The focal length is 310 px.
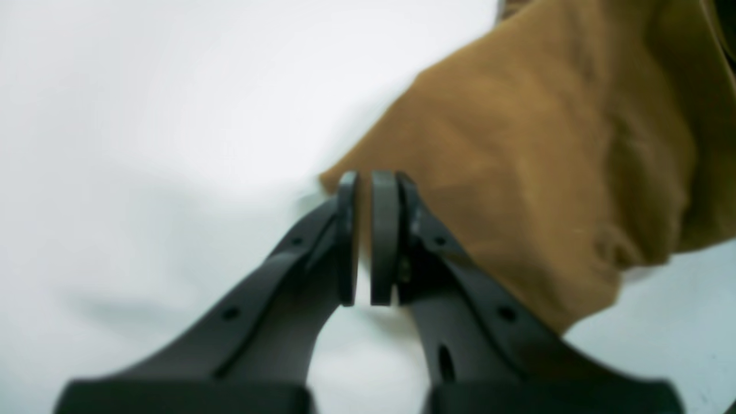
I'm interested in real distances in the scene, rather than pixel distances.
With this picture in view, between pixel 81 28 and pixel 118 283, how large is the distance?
0.164 m

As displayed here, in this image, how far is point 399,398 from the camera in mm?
167

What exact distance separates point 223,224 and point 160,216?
1.61 inches

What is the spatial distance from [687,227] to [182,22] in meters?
0.305

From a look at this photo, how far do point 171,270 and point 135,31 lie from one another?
147 mm

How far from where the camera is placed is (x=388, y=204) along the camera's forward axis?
0.094 m

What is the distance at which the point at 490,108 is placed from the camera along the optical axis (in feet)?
0.533

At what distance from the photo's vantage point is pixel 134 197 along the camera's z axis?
183 mm

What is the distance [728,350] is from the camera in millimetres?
156

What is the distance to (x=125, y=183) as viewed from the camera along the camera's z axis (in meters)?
0.185

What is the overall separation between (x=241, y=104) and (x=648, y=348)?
25.5cm

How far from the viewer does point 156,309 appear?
0.588 feet

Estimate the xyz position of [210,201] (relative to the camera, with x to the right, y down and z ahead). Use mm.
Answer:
(-92, -5, 176)

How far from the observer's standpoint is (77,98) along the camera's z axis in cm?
19.3

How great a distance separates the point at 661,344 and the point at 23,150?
1.295ft

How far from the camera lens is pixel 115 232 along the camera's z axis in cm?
18.4

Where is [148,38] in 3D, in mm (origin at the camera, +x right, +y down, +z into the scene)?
(-137, -104, 187)

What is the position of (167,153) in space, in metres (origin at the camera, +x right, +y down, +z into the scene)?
(-0.121, -0.033, 0.181)
